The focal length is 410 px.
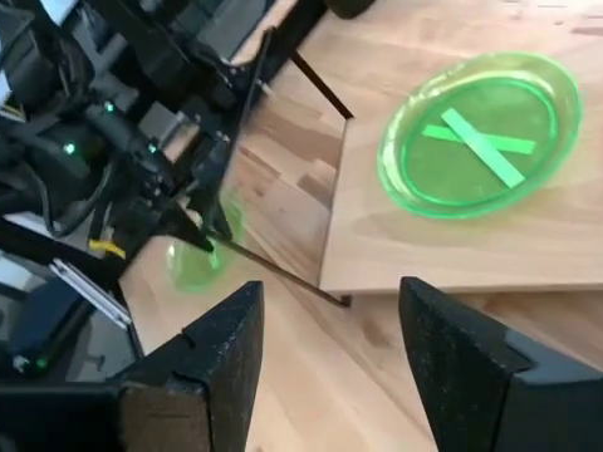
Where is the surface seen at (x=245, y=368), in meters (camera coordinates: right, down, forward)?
(-0.011, 0.028, 0.080)

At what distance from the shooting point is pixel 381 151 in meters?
0.396

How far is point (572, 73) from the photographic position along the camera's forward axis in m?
0.316

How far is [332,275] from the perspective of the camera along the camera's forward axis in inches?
14.68

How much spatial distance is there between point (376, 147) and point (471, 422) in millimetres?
358

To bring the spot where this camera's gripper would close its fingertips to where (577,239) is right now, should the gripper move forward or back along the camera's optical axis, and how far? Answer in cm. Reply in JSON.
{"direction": "forward", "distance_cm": 15.6}

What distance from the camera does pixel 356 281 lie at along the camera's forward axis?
1.165 ft

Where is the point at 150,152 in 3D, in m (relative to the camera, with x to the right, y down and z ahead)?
(-0.163, -0.079, 0.434)

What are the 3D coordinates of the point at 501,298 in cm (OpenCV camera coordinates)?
(15.6, 5.6, 31.9)

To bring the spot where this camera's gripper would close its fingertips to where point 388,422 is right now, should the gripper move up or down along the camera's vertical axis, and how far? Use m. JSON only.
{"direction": "down", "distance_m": 0.140}

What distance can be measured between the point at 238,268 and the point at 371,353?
22.7 centimetres

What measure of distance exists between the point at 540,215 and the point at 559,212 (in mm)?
11

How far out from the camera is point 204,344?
0.224 ft

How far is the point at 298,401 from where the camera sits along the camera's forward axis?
0.386m

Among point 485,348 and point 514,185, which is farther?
point 514,185

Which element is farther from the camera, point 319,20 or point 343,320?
point 319,20

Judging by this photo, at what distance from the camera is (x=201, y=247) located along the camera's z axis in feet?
1.656

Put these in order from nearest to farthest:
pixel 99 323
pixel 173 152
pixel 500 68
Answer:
pixel 500 68 < pixel 99 323 < pixel 173 152

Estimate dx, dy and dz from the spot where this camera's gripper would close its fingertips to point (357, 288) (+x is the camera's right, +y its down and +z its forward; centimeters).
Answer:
(3.9, 3.5, 24.2)

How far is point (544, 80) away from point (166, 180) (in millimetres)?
364

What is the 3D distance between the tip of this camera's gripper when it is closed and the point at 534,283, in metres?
0.217

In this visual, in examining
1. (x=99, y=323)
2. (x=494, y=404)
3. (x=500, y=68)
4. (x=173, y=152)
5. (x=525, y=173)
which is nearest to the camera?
(x=494, y=404)

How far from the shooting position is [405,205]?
1.130 feet

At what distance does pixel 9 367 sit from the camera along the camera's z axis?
2.286 ft

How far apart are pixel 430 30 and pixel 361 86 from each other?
0.344 ft

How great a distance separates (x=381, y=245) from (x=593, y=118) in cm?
17.9

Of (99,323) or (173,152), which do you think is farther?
(173,152)
